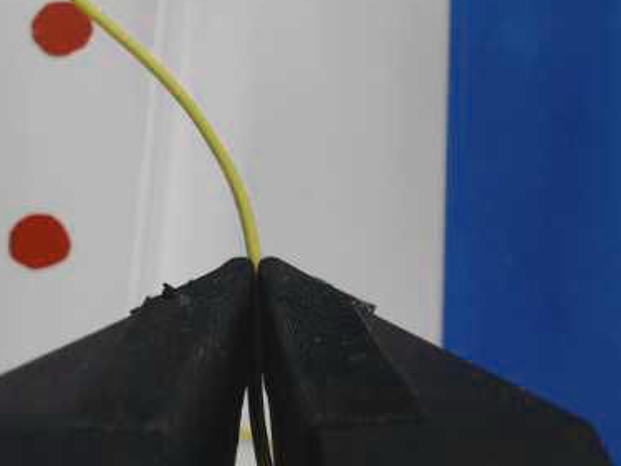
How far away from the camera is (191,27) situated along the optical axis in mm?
307

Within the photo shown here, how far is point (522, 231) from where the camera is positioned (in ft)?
1.01

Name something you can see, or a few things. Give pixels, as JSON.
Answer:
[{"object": "solder", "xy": [166, 80]}]

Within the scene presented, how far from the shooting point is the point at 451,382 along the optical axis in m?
0.09

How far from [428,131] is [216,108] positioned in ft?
0.20

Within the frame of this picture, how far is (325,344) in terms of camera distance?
0.339 feet

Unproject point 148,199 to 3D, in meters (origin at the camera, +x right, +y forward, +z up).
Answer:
(-0.044, 0.286, 0.009)

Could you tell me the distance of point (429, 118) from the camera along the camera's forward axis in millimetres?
309

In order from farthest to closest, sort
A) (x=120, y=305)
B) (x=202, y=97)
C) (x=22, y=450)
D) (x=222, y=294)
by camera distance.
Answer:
(x=202, y=97) → (x=120, y=305) → (x=222, y=294) → (x=22, y=450)

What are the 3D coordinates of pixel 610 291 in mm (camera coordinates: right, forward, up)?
(85, 305, -16)

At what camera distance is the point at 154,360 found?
0.09m

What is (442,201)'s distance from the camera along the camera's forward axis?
0.30 metres

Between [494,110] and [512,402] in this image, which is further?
[494,110]

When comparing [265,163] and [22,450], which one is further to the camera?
[265,163]

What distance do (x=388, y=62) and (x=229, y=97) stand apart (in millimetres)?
48

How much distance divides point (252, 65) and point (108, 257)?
0.241 ft

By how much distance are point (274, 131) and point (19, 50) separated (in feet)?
0.24

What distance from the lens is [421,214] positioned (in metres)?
0.30
